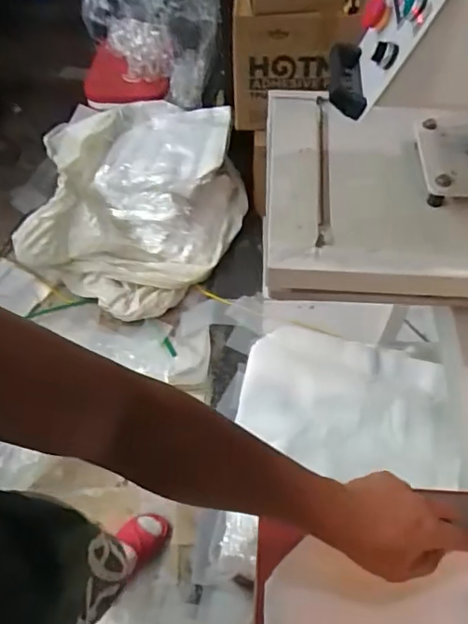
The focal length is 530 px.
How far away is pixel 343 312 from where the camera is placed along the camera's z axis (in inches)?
69.64

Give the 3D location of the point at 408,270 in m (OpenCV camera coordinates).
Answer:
(0.236, -0.057, 0.715)

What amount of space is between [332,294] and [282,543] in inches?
14.08

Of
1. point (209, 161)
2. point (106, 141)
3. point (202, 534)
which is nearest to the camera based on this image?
point (202, 534)

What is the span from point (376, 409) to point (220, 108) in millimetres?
1349

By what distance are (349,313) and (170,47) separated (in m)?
1.259

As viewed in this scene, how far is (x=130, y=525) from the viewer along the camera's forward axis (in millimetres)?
1417

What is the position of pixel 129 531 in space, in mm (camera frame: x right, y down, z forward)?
(-281, 588, 1410)

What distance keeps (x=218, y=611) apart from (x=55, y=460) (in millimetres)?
624

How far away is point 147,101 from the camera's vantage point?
6.668 ft

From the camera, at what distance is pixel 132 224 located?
180.6 centimetres

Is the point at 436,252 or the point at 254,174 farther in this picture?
the point at 254,174

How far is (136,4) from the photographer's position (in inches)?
82.05

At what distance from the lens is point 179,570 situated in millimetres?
1395

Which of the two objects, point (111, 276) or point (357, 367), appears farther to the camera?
point (111, 276)

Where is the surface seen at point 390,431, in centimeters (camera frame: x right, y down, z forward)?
(30.5, 23.3, 102.7)

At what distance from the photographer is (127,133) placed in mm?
1958

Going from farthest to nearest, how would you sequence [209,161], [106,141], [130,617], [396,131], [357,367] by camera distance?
[106,141]
[209,161]
[130,617]
[357,367]
[396,131]

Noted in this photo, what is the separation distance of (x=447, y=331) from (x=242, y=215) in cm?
80.2

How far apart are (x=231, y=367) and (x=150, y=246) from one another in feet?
1.686

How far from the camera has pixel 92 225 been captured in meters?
1.740

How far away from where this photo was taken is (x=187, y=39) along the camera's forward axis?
6.630 ft

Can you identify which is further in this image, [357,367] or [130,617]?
[130,617]
